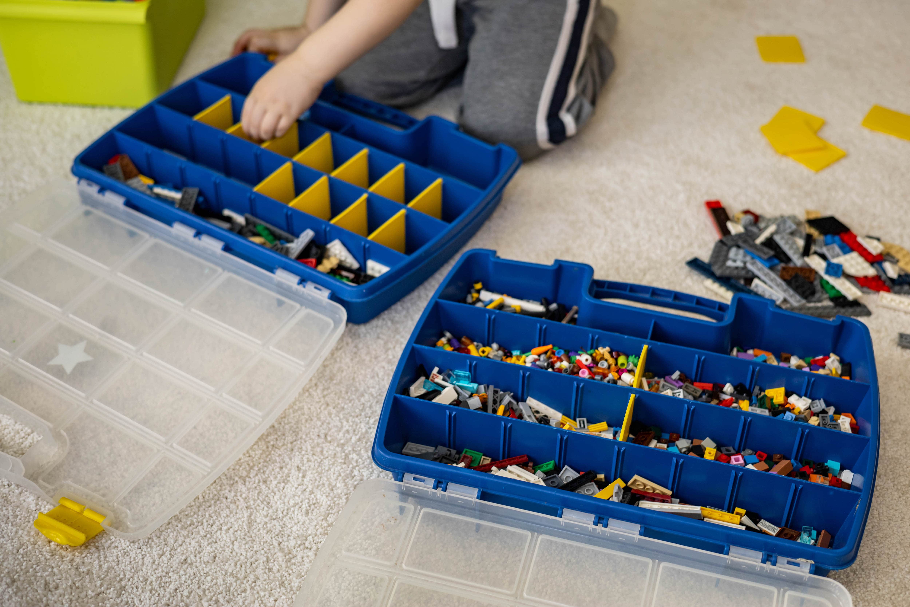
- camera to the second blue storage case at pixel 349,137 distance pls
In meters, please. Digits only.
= 1.13
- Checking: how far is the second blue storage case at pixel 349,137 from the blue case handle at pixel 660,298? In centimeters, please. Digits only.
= 35
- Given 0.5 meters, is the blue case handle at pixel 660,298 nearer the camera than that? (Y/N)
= N.
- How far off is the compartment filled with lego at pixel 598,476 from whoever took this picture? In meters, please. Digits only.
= 0.88
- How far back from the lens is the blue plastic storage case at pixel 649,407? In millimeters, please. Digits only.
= 893
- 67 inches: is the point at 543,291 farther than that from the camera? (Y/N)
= N.
